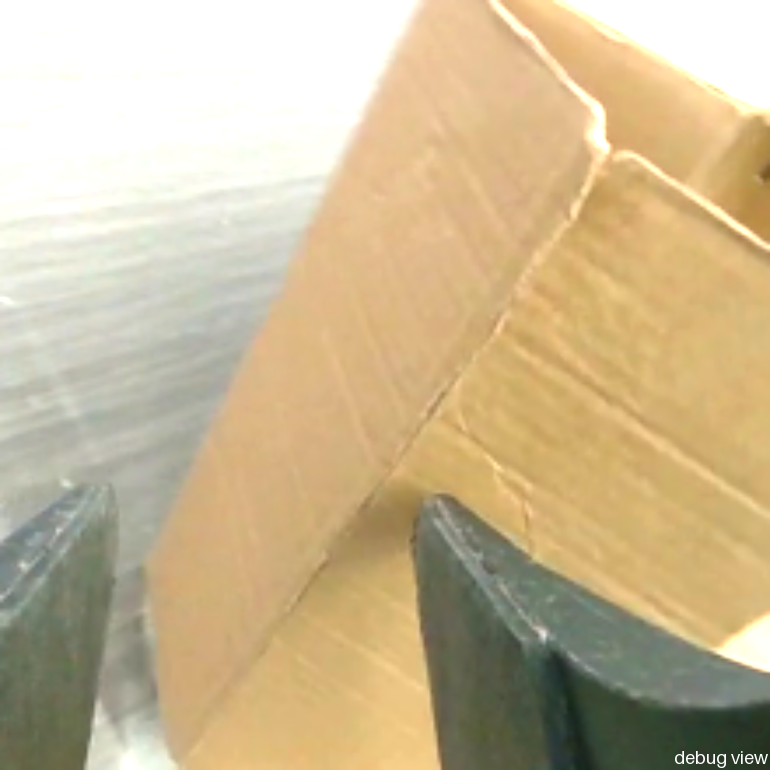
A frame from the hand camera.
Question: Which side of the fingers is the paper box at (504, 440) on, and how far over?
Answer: 37 mm right.

